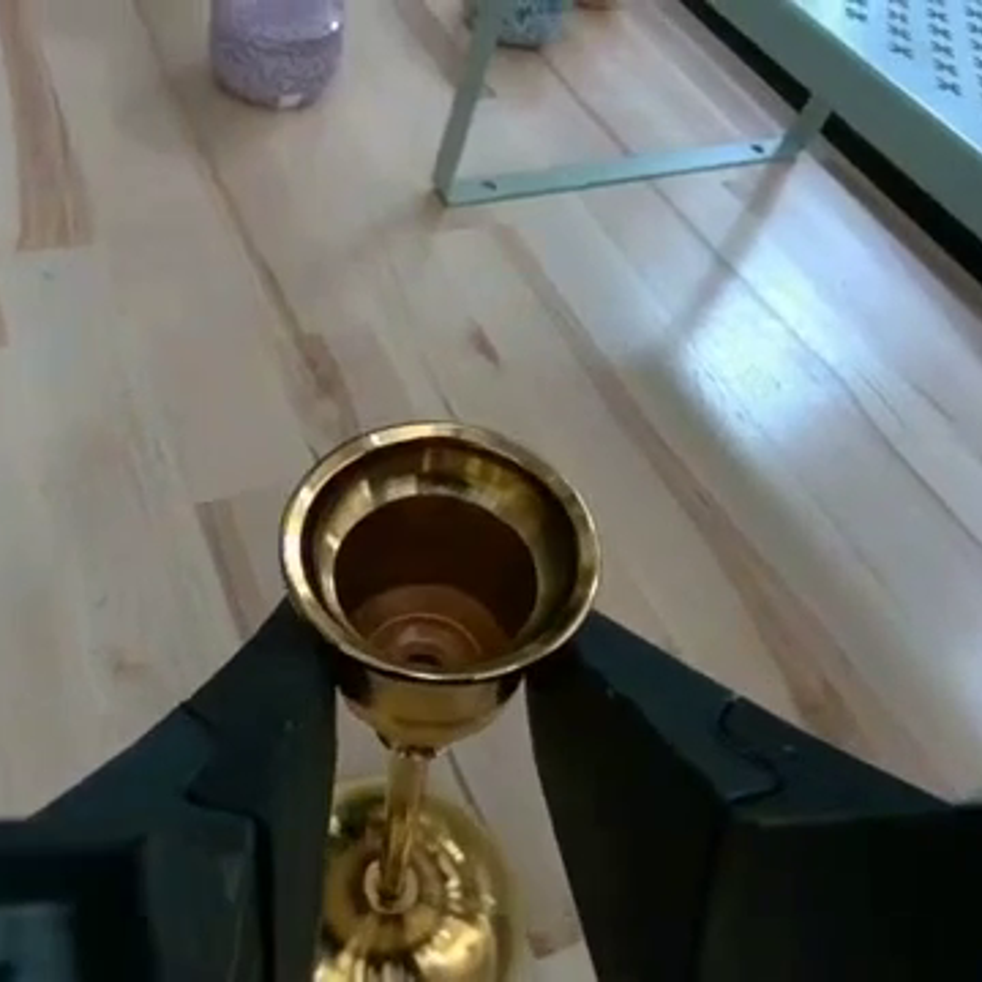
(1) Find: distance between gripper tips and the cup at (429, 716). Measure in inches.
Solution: about 0.7 inches
